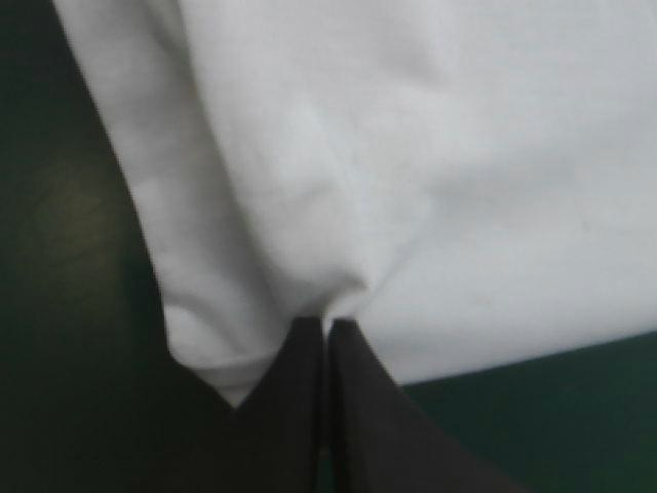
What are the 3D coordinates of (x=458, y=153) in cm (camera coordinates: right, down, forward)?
(3.1, -1.6, 11.9)

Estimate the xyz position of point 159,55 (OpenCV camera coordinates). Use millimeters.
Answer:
(-36, -36, 111)

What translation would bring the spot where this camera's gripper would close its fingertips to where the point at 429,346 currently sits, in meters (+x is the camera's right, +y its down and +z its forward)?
(0.024, -0.001, 0.003)

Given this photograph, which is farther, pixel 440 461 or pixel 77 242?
pixel 77 242

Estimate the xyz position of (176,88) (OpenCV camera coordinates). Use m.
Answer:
(-0.033, -0.029, 0.113)

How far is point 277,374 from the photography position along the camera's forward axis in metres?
0.09

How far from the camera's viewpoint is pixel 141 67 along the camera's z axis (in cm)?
11.2

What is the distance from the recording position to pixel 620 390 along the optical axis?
0.14 metres

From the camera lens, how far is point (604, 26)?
12.1 centimetres

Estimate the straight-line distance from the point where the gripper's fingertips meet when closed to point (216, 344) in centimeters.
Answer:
2.7

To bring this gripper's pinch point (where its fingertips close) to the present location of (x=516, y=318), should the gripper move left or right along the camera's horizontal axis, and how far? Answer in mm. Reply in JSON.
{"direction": "right", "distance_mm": 45}

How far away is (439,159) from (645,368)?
80 millimetres

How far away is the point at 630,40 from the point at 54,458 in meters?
0.18

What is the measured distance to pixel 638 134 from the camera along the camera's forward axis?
0.405 ft

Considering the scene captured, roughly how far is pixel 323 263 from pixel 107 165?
0.06 meters

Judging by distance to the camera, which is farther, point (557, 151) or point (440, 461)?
point (557, 151)

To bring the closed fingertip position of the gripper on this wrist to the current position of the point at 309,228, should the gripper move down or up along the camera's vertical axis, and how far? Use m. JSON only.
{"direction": "up", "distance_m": 0.030}

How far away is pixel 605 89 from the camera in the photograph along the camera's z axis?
0.401 feet

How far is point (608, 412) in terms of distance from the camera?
138 mm

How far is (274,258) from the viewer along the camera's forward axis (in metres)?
0.12

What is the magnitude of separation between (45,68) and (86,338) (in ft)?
0.21

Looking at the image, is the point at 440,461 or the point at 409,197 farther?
the point at 409,197

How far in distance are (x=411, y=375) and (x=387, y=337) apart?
13 mm

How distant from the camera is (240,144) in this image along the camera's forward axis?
0.370 ft
